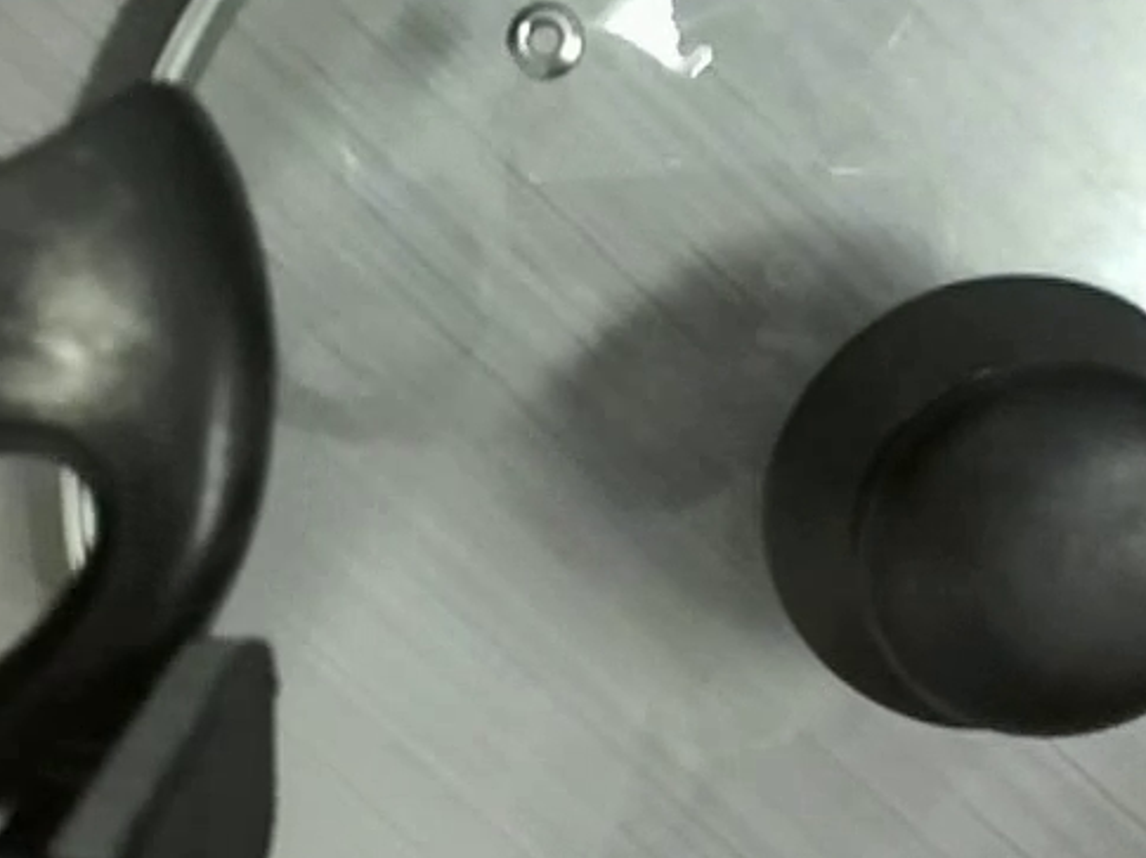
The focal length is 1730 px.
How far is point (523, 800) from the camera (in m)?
0.274
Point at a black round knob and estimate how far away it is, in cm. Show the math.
Position in the image: (1012, 514)
Opposite edges: (925, 295), (1086, 730)
Size in pixels = √((1086 − 925)² + (730 − 295)²) = 464 px
Actual size ≈ 5.7 cm
Distance = focal length × actual size ÷ size in pixels = 1730 × 5.7 ÷ 464 = 21.3 cm
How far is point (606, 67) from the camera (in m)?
0.248
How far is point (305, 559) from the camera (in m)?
0.265
